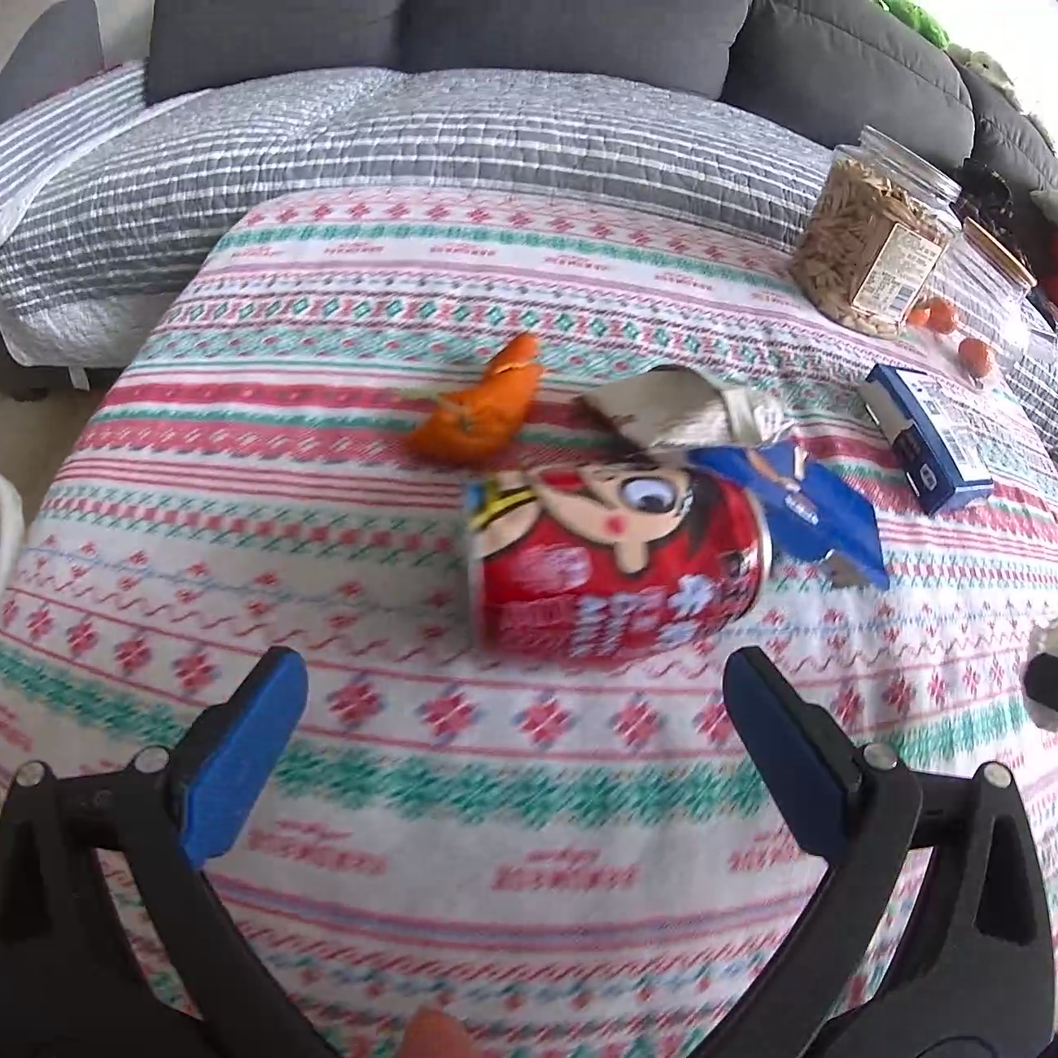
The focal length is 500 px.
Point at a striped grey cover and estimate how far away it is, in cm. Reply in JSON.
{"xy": [233, 137], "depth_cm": 32.5}
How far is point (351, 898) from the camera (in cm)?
10.2
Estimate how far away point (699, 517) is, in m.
0.130
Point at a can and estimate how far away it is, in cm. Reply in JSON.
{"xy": [600, 563], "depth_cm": 12.0}
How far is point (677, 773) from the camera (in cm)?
13.1
